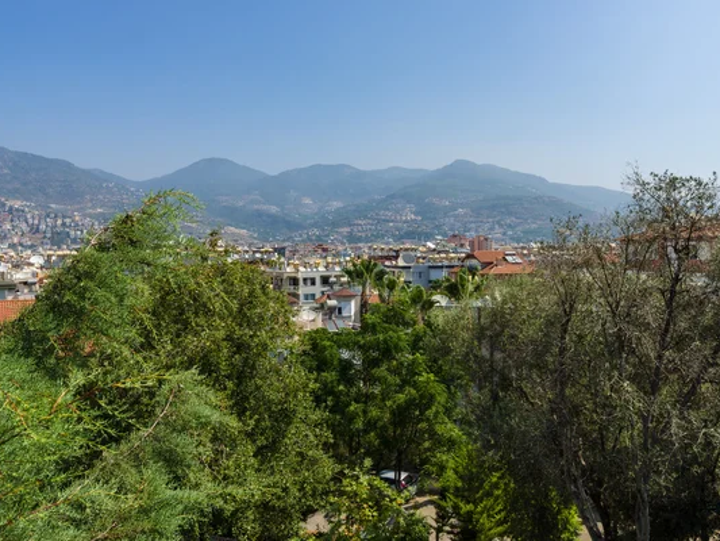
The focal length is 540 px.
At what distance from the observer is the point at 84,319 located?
3991 mm

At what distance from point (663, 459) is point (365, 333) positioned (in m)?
12.1

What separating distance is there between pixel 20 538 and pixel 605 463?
33.5ft

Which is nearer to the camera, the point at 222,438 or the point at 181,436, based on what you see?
the point at 181,436

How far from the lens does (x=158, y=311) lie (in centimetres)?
989

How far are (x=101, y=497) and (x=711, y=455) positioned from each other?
10.4m

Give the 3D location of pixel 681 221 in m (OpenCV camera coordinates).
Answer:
(5.57, -0.85, 9.19)

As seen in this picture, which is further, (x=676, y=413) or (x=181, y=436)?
(x=676, y=413)

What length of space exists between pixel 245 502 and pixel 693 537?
369 inches

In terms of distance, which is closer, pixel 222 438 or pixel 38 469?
pixel 38 469

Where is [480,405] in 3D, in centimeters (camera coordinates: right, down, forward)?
(283, 316, 1259)

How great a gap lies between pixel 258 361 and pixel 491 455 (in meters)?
5.08

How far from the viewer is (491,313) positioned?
44.8ft

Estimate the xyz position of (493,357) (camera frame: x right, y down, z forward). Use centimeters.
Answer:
(333, 217, 1334)

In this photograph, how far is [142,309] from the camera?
511 cm

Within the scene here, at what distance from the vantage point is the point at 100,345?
4154mm

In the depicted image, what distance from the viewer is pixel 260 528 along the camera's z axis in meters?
8.95

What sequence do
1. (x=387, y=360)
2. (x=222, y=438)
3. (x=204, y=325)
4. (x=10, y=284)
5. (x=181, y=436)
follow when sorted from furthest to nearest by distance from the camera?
1. (x=10, y=284)
2. (x=387, y=360)
3. (x=204, y=325)
4. (x=222, y=438)
5. (x=181, y=436)

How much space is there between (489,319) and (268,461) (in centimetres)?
659

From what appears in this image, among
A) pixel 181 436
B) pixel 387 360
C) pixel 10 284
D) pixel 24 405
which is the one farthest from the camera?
pixel 10 284

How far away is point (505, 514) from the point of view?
11.0m

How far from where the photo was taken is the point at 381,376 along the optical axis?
17.6m

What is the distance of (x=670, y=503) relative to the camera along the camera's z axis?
35.1ft
